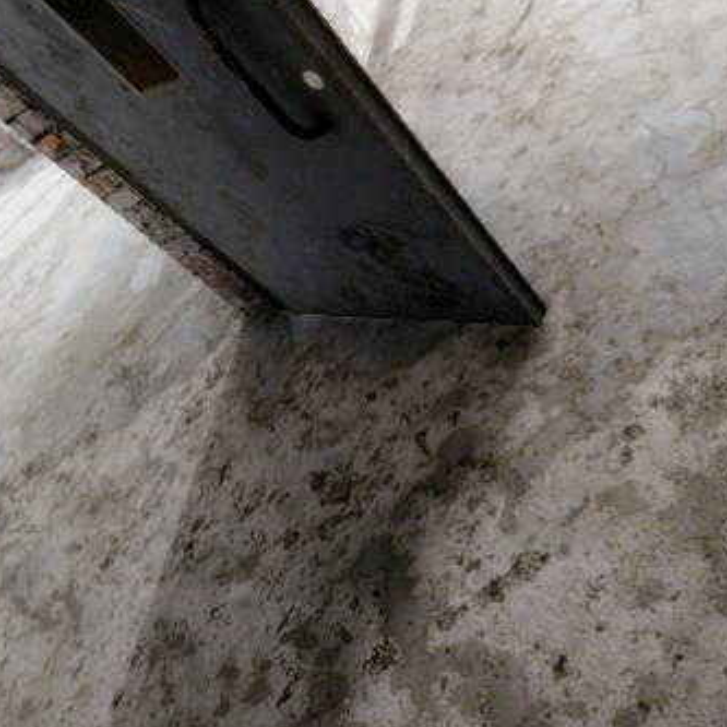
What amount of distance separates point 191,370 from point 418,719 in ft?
6.11

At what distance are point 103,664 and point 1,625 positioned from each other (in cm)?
74

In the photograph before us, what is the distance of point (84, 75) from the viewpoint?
1.91 m

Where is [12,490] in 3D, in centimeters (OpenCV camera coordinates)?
(-162, 55, 353)

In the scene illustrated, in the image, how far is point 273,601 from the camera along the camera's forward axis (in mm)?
2144

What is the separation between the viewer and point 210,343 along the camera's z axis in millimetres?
3162

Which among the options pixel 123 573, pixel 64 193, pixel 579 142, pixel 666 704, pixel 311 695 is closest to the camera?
pixel 666 704

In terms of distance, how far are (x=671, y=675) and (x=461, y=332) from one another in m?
1.13

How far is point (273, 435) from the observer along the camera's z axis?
2.55 m

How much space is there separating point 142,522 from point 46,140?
140cm

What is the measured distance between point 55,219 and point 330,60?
494 cm

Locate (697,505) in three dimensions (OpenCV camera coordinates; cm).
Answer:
(73, 30, 151)

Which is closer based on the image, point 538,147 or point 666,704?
point 666,704

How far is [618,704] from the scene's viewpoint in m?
1.43

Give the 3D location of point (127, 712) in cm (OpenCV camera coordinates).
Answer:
(-68, 100, 228)

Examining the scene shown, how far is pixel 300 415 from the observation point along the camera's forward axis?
251 centimetres

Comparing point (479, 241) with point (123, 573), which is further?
point (123, 573)

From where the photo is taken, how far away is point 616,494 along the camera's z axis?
1643 mm

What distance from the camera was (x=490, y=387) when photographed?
205 centimetres

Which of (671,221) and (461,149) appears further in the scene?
(461,149)

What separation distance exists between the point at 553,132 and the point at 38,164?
633cm

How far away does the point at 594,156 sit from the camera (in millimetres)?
2275

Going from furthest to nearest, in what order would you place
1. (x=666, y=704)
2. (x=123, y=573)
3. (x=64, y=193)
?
(x=64, y=193) > (x=123, y=573) > (x=666, y=704)
